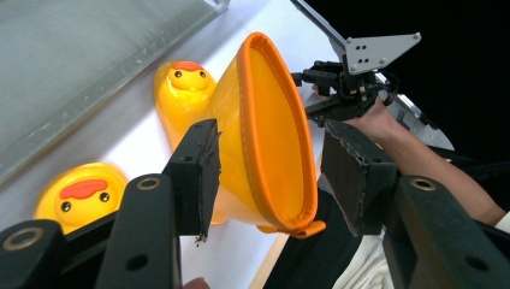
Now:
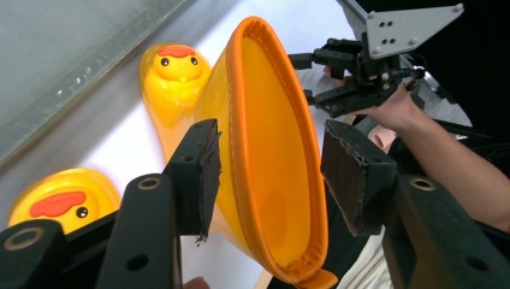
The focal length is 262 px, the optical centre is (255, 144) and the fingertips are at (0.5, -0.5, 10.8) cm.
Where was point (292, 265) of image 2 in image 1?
[290, 220]
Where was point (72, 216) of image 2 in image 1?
[97, 199]
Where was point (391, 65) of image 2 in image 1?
[367, 80]
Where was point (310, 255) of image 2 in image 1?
[304, 213]
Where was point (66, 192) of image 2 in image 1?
[90, 179]
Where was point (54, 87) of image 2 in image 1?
[81, 94]
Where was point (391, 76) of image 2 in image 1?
[367, 89]
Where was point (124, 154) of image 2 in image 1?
[137, 153]
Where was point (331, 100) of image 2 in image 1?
[319, 111]
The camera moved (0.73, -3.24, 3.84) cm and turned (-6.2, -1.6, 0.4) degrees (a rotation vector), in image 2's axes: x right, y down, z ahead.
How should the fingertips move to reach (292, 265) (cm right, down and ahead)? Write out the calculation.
Match in image 1: (290, 220)
Lens distortion: small
Corrected for the turn = (290, 220) rotated by (6.2, 1.6, -0.4) degrees = (297, 190)
Disparity in y = 190 − 265 = -75 px
Pixels from centre = 190 − 144 = 46 px
Depth = (focal length × move down − pixels from centre × move ahead) / disparity = (262 × (-3.24) − 46 × 3.84) / (-75) = (-848.88 − 176.64) / (-75) = -1025.52 / (-75) = 13.7 cm
Right of the camera = (x − centre x) × depth / focal length = (292 − 255) × 13.7 / 262 = 1.9 cm
Down from the camera = (y − centre y) × depth / focal length = (265 − 144) × 13.7 / 262 = 6.3 cm
Offset = (right, down, depth) − fingertips = (1.9, 6.3, 13.7) − (0.5, -0.5, 10.8) = (1.4, 6.8, 2.9) cm
Between the fingers? no
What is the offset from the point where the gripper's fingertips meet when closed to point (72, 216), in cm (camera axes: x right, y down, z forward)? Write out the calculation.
Match in image 1: (97, 199)
Lens distortion: small
Corrected for the turn = (97, 199) rotated by (6.2, 1.6, -0.4) degrees = (110, 170)
Disparity in y = 170 − 216 = -46 px
Pixels from centre = 170 − 144 = 26 px
Depth = (focal length × move down − pixels from centre × move ahead) / disparity = (262 × (-3.24) − 26 × 3.84) / (-46) = (-848.88 − 99.84) / (-46) = -948.72 / (-46) = 20.6 cm
Right of the camera = (x − centre x) × depth / focal length = (72 − 255) × 20.6 / 262 = -14.4 cm
Down from the camera = (y − centre y) × depth / focal length = (216 − 144) × 20.6 / 262 = 5.7 cm
Offset = (right, down, depth) − fingertips = (-14.4, 5.7, 20.6) − (0.5, -0.5, 10.8) = (-14.9, 6.2, 9.8) cm
Between the fingers? no
